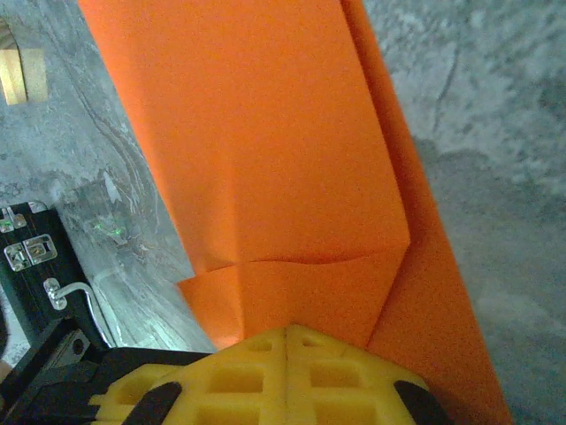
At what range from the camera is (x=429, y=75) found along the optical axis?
0.046 metres

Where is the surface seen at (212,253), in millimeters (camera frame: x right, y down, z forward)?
(-23, 13, 113)

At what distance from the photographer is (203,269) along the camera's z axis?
124 millimetres

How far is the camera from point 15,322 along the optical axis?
0.365 metres

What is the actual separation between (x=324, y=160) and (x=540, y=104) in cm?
3.4

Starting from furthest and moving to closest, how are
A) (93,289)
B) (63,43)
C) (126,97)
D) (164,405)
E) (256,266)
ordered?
(93,289) > (63,43) > (126,97) > (256,266) > (164,405)

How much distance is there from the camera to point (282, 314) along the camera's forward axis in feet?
0.307

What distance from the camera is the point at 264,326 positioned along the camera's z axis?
10.3 centimetres

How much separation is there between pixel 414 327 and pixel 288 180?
3.8 centimetres

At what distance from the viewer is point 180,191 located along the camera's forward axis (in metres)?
0.115

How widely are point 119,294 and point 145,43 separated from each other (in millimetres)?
225

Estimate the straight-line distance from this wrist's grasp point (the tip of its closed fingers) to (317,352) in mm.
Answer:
20

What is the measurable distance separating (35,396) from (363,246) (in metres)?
0.110

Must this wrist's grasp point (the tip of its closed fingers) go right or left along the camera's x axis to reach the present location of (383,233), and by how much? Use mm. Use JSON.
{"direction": "right", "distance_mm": 16}

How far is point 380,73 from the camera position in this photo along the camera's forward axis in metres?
0.051

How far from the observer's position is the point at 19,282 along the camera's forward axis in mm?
350

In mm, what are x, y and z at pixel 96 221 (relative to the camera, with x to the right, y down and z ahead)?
(-132, 6, 242)

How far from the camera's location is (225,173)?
0.091m

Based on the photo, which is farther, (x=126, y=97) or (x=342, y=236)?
(x=126, y=97)

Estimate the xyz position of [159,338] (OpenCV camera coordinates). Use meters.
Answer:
(-0.080, 0.081, 0.221)

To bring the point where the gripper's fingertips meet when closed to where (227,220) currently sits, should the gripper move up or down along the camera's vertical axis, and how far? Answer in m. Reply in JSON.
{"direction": "up", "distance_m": 0.033}

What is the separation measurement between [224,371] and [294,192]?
0.040 m

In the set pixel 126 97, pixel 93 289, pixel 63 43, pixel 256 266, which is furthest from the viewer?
pixel 93 289

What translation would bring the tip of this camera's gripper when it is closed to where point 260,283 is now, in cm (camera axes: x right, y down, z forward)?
(-0.8, -1.6, 0.4)

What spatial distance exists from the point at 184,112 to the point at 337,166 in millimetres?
53

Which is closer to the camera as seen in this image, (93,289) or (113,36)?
(113,36)

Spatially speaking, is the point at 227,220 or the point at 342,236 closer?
the point at 342,236
